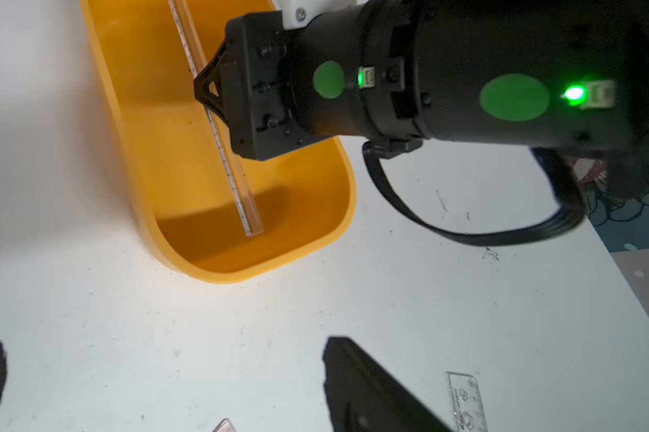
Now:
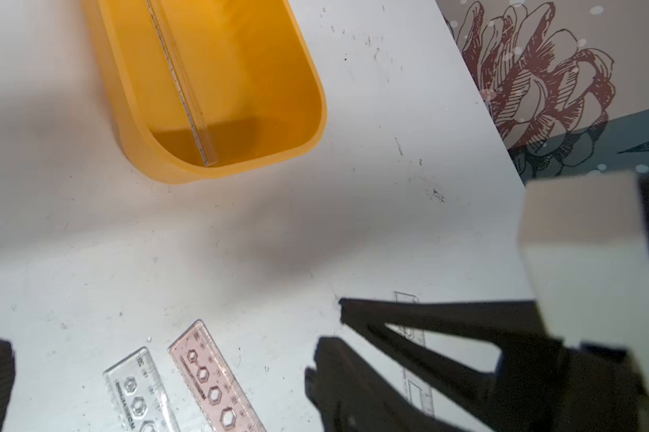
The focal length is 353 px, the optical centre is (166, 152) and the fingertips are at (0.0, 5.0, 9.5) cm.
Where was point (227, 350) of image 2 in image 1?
out of view
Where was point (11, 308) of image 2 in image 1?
[32, 417]
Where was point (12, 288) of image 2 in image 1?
[32, 395]
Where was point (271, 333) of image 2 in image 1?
[306, 431]
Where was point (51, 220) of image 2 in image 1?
[69, 318]
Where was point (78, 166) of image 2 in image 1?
[97, 260]
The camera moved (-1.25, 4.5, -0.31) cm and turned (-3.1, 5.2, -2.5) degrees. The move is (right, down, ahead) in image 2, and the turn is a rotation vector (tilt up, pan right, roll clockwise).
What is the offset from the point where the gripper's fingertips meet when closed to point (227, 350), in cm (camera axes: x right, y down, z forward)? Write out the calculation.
In image 1: out of view, so can't triangulate
Depth by eye ≈ 25.2 cm
Right of the camera ≈ 4.4 cm
Down from the camera ≈ 13.3 cm
Offset = (right, down, depth) - fingertips = (4.4, 13.3, 25.2) - (0.0, 5.0, 9.5) = (4.4, 8.3, 15.7) cm
Between the fingers? no
